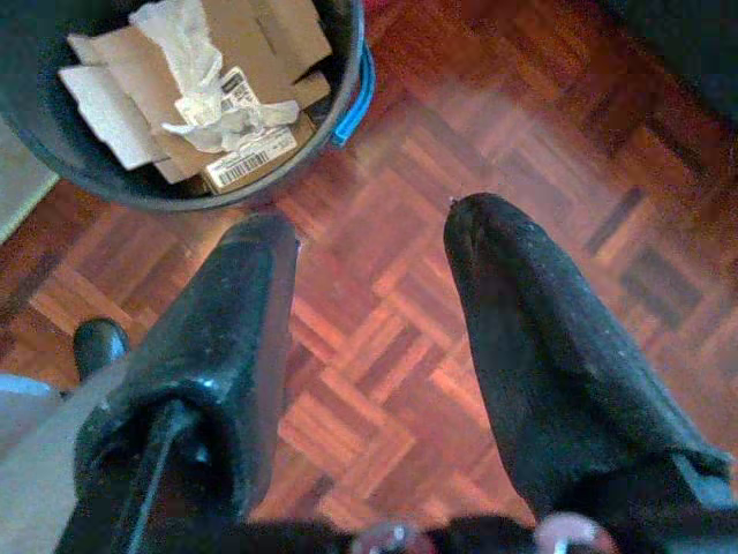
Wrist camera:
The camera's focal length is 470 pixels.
Need the farther of the surface at (258,317) and the surface at (42,239) from the camera.
the surface at (42,239)
Depth comparison between the surface at (179,36) and the surface at (112,232): which is farther?
the surface at (112,232)
Could you estimate how far the surface at (358,443) is from the camera (centimeters)?
66.0 centimetres
From where this photo was taken, how far away is the surface at (522,77) (centimeters)?
65.6 centimetres
What's the length of the vector from the surface at (112,232) to the surface at (358,443) (centimeters)?
44.5 centimetres
